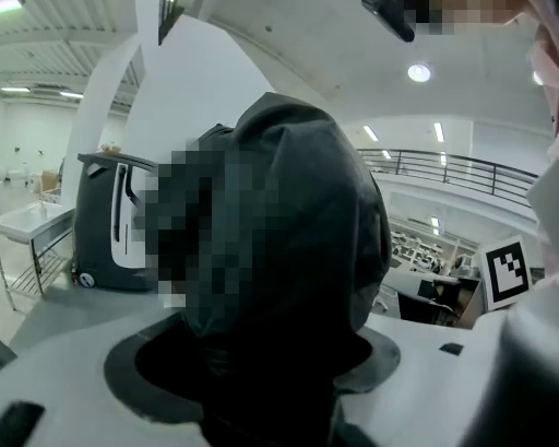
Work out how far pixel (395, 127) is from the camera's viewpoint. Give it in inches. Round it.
191in
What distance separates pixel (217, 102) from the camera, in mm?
2058mm
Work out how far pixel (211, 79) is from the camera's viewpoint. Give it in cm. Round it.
188cm
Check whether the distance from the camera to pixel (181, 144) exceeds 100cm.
yes
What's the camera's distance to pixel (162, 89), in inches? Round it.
61in
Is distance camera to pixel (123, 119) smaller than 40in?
no
